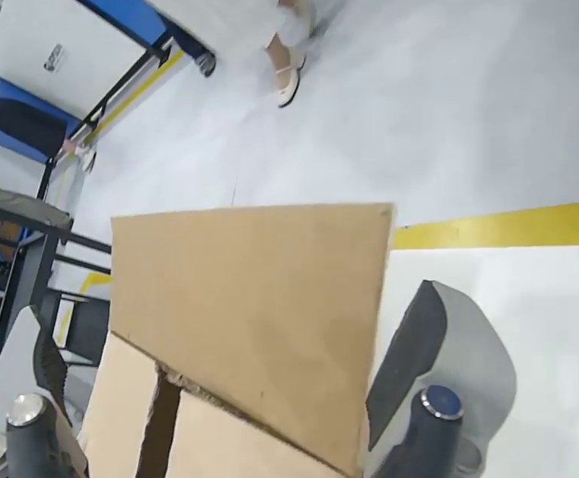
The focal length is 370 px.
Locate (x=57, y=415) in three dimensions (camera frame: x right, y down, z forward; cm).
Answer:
(-5.1, 4.0, 7.3)

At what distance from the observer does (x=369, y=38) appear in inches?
56.67

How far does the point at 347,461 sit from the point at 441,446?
10.9 cm

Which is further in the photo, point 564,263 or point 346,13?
point 346,13

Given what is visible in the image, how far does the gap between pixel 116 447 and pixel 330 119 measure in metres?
1.337

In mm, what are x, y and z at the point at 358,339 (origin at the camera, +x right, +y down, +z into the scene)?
(30, 46, 163)

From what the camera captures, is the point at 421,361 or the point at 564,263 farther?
the point at 564,263

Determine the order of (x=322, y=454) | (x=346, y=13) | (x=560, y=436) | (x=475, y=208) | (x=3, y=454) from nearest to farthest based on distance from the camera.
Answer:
(x=3, y=454), (x=322, y=454), (x=560, y=436), (x=475, y=208), (x=346, y=13)

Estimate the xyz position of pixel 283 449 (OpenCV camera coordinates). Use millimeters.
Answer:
(-3, 108, 180)

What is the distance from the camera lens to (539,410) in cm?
24.6

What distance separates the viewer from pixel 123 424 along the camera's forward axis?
26.9 centimetres

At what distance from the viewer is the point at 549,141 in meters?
0.921

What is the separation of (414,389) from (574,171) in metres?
1.003

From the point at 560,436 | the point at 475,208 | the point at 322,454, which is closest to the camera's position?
the point at 322,454

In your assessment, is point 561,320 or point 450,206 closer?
point 561,320

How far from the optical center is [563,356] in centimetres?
24.8

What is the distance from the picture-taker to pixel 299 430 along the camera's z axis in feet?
0.583

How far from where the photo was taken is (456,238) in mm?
970

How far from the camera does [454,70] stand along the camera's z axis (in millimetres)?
1156

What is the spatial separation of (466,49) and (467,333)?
1.306m

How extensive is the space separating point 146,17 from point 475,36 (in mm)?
2246

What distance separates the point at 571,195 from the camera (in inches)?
33.52
